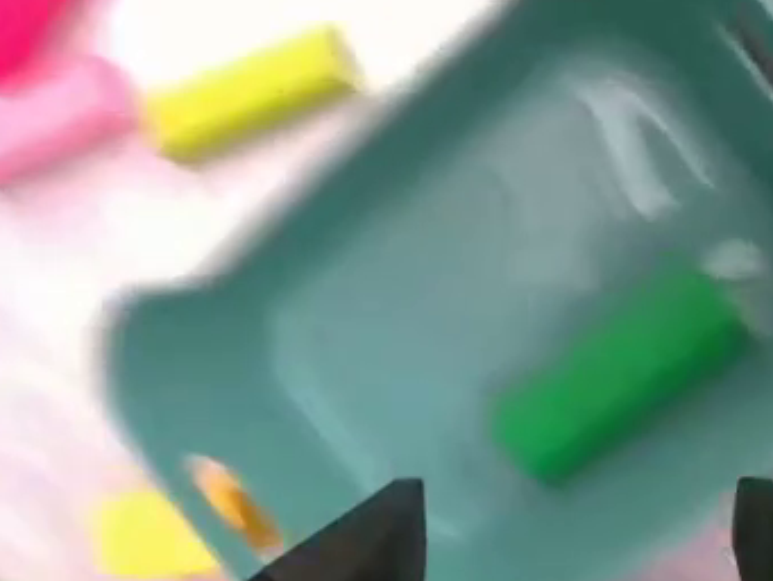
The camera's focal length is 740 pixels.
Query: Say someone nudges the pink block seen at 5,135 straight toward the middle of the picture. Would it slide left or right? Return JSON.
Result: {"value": "right"}
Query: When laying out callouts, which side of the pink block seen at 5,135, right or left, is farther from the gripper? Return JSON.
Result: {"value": "left"}
